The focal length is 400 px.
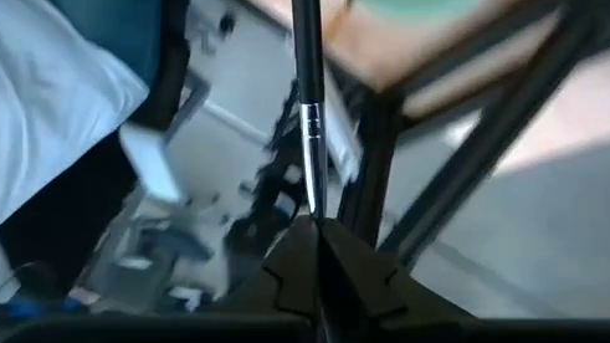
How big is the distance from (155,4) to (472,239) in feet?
7.487

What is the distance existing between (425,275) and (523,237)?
946 mm

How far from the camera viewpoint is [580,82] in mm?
363

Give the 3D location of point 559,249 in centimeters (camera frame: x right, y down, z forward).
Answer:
(139.9, 42.7, 230.3)

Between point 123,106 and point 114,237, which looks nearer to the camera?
point 123,106

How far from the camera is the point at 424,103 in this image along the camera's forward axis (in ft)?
1.375

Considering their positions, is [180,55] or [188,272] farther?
[188,272]

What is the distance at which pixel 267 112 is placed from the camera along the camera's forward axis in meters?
1.869

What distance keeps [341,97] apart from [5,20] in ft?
1.732

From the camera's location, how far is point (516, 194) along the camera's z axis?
1999 mm

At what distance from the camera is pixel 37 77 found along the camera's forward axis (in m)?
0.618

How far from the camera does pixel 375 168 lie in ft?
1.238

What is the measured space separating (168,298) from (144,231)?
0.786 meters

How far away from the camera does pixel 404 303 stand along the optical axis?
0.063 m

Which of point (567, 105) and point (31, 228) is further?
point (31, 228)

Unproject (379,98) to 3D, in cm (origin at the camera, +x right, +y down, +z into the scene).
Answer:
(7.8, -7.7, 43.0)

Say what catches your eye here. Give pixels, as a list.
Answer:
- thin dark paintbrush [306,76]

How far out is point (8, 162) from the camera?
0.639m
